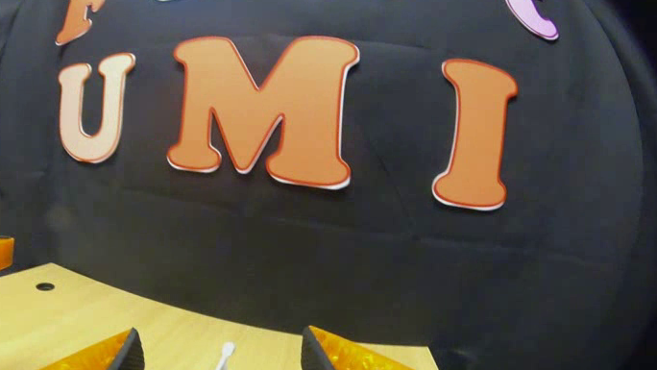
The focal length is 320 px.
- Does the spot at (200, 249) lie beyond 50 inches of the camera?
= no
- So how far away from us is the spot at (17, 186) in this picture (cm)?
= 49.7
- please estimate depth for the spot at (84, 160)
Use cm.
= 50.4
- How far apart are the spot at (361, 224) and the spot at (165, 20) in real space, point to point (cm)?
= 57.6
